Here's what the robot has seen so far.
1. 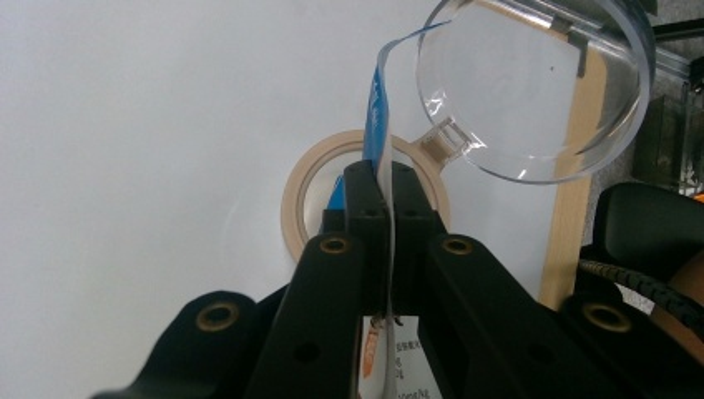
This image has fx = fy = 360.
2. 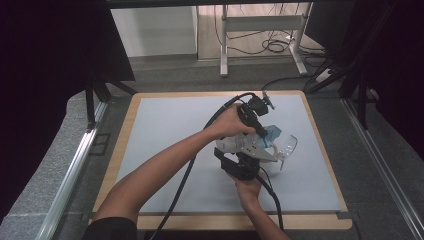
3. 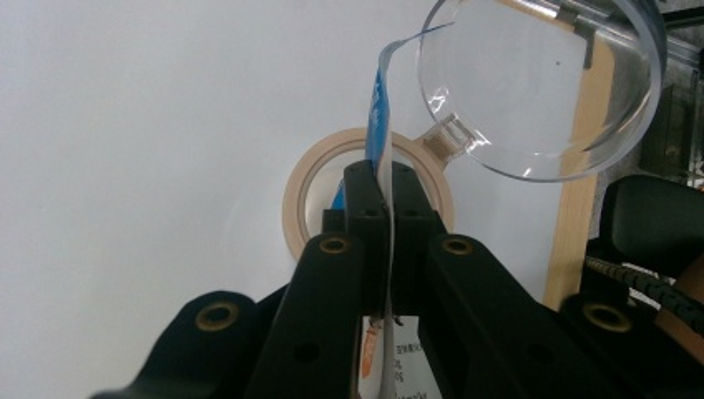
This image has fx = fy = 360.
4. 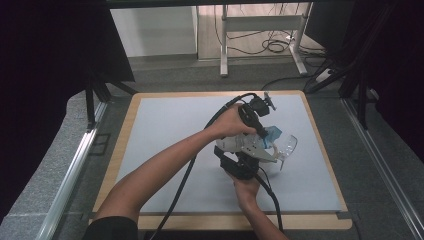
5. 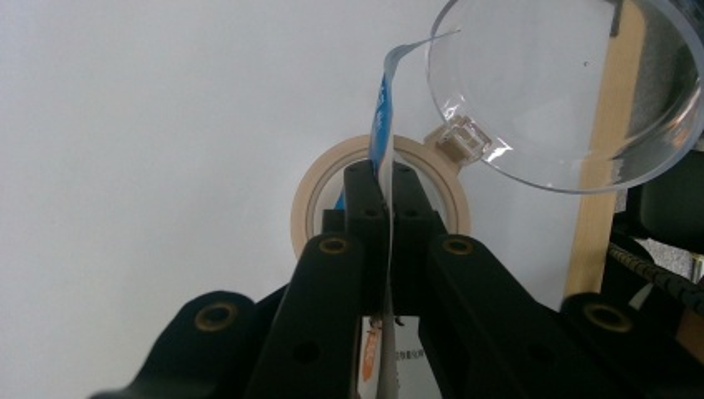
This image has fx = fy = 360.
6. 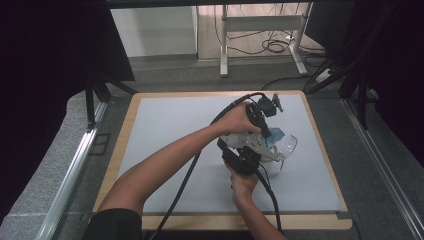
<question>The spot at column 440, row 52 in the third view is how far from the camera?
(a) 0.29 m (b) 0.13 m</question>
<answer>(b)</answer>
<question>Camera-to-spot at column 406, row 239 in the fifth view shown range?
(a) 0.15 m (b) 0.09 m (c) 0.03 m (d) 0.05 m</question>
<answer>(b)</answer>
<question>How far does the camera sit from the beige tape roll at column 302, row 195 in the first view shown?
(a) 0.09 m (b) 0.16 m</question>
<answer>(b)</answer>
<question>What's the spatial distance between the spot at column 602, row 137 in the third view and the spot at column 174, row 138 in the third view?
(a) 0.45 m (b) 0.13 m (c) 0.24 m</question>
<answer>(c)</answer>
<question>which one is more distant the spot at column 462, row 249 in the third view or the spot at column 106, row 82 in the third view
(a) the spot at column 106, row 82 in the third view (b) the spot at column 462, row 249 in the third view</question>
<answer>(a)</answer>
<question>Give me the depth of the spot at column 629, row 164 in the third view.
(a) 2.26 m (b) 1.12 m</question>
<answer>(b)</answer>
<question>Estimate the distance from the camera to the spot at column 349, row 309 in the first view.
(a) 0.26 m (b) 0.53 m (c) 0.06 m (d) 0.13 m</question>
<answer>(c)</answer>
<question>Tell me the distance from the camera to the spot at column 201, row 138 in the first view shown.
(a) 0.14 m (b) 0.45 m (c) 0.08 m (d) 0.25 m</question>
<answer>(d)</answer>
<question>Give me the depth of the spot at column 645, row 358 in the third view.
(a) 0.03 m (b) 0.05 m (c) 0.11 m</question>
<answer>(b)</answer>
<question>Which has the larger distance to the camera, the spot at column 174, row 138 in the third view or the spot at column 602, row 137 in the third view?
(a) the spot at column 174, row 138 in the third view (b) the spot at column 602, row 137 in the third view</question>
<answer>(a)</answer>
